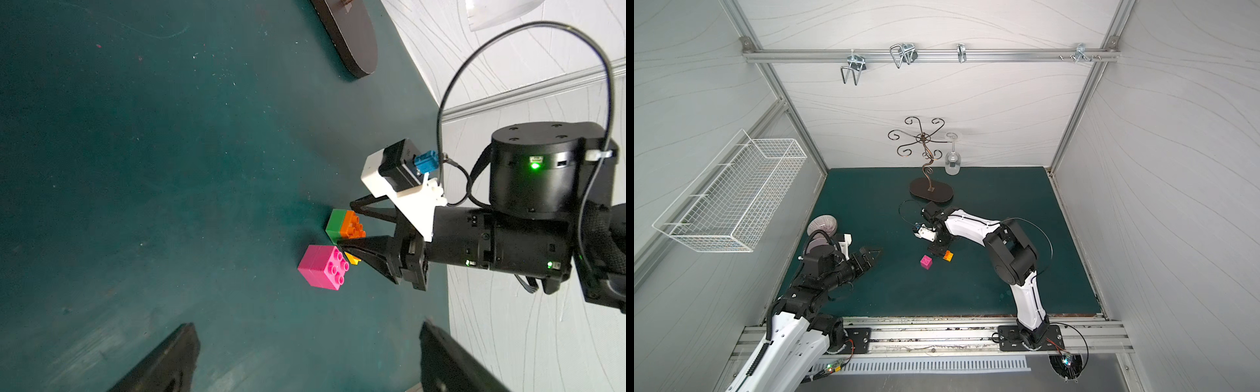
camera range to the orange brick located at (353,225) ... 0.304 meters.
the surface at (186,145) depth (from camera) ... 0.196 meters.
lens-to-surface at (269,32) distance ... 0.274 meters.
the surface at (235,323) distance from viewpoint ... 0.214 meters.
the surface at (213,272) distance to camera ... 0.203 meters.
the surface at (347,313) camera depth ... 0.334 meters.
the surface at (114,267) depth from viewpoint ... 0.156 meters.
